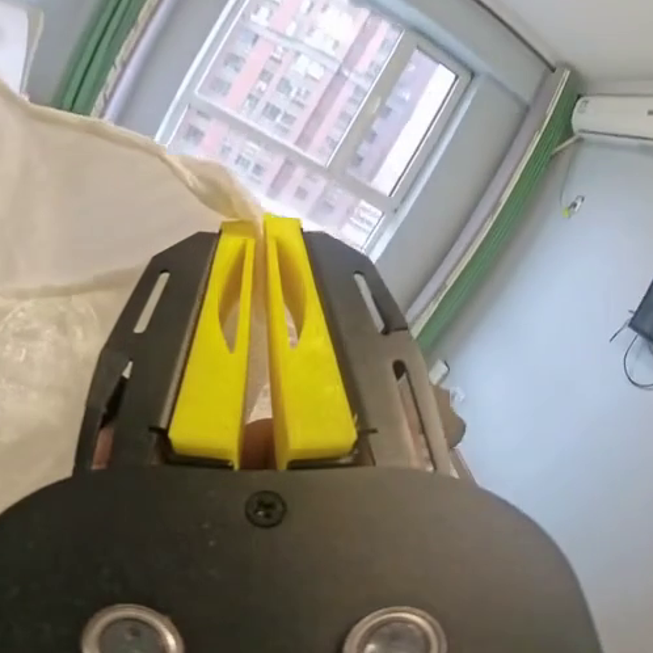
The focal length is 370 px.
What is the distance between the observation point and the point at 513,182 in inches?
113.21

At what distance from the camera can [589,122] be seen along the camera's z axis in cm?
235.3

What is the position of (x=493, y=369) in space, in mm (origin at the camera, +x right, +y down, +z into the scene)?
(1422, 412, 3063)

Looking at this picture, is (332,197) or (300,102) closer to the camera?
(300,102)

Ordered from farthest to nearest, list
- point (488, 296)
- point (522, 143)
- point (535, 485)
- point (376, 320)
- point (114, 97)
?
point (488, 296) > point (522, 143) > point (535, 485) > point (114, 97) > point (376, 320)

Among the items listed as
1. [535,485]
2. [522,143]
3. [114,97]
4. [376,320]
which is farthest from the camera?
[522,143]

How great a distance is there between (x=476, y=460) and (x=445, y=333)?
51.45 inches

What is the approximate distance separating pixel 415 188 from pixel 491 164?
759 millimetres

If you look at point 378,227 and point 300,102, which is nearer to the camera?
point 300,102

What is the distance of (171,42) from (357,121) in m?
1.670

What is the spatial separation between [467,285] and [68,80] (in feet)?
12.605

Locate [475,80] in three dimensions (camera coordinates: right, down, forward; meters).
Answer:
(1.402, -2.023, 2.621)

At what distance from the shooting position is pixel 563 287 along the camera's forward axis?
2611mm

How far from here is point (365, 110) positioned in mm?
2727

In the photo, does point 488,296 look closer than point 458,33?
No

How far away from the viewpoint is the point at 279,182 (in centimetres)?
296.8

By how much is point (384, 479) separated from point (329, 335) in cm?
3.5

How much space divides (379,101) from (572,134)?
1.864 meters

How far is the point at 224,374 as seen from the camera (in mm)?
74

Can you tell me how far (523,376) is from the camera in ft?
9.027

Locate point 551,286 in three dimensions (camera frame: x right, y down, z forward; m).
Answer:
(1.818, -0.221, 2.718)

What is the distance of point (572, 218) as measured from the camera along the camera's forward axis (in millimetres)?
2646

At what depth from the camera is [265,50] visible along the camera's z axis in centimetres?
233.0
